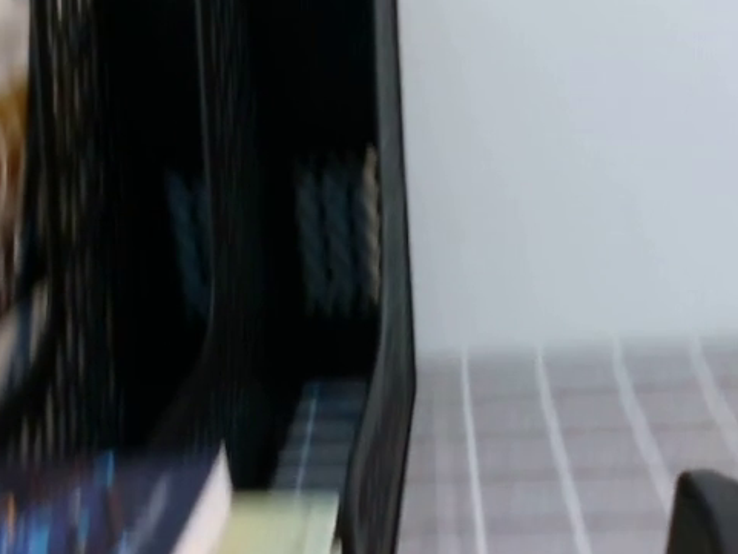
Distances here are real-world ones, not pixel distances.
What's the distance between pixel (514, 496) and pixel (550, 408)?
8.8 centimeters

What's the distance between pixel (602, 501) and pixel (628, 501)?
1.3 centimeters

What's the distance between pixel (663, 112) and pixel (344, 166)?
20.0 centimeters

